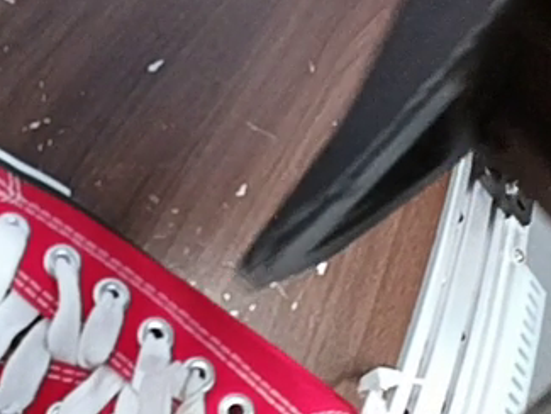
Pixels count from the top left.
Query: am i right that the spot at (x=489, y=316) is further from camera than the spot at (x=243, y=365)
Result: Yes.
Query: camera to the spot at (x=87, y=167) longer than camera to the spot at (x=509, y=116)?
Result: Yes.
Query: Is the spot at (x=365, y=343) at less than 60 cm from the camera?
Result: Yes.
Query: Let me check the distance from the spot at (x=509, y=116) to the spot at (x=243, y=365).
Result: 9.7 cm.
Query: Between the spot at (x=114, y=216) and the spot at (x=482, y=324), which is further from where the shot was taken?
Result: The spot at (x=482, y=324).
